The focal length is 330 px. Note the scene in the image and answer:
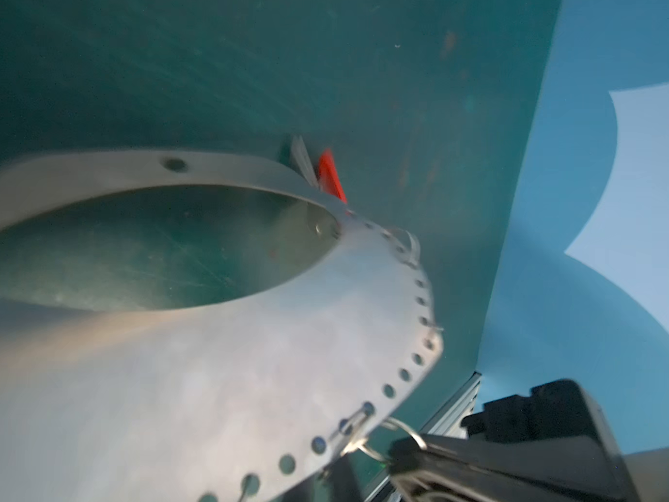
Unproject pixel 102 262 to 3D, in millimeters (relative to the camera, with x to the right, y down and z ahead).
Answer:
(-88, 4, 120)

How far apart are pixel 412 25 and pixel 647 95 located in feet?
1.339

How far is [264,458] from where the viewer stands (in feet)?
0.251

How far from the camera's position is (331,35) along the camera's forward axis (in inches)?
7.12

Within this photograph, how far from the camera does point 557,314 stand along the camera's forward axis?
1.732 ft

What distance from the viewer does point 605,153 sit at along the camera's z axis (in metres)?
0.475

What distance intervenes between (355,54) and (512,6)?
246 mm

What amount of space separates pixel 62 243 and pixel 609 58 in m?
0.618

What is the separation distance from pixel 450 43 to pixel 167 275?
26.6 centimetres

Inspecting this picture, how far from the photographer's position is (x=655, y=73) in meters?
0.442

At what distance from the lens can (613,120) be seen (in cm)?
46.7

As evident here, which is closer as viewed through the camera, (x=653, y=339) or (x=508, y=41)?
(x=508, y=41)

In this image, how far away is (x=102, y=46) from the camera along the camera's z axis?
10.9cm

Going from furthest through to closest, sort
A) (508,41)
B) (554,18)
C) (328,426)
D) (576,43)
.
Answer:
(576,43) → (554,18) → (508,41) → (328,426)

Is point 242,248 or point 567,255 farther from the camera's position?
point 567,255

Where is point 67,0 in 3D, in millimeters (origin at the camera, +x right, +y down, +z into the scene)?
(-81, -71, 101)

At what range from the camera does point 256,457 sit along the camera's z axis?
76 mm
